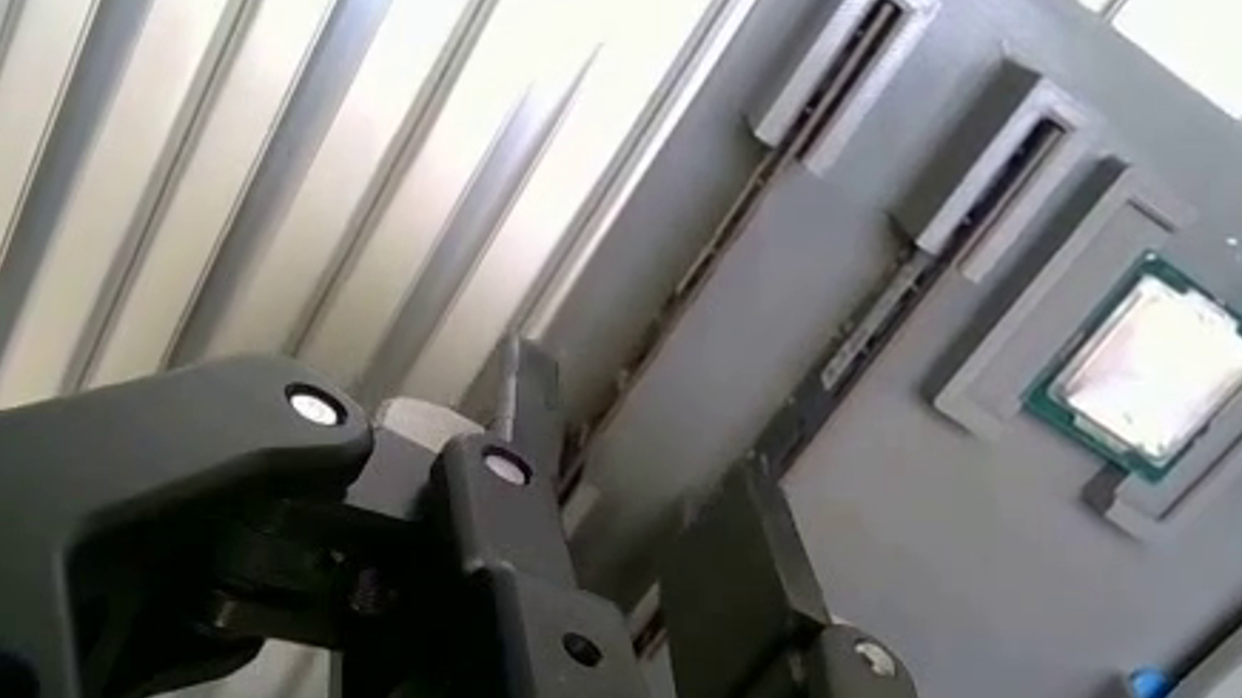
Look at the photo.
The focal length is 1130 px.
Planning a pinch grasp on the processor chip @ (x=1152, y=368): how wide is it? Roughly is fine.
My estimate is 4 centimetres.
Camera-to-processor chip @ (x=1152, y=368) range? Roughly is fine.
About 22 centimetres.
